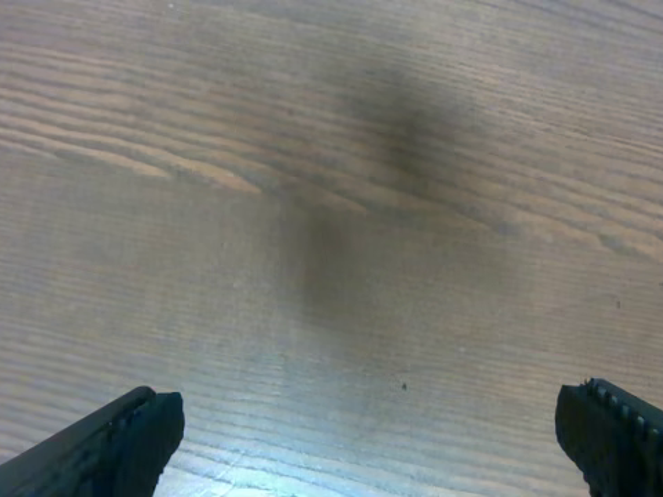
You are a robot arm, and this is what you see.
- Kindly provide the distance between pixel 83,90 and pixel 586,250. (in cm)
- 37.0 cm
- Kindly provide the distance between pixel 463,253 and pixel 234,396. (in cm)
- 17.3 cm
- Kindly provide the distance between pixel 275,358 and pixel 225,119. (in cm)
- 16.8 cm
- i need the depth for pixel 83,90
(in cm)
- 32.6 cm
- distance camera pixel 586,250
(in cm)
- 30.1 cm
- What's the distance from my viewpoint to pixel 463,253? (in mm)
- 299 mm
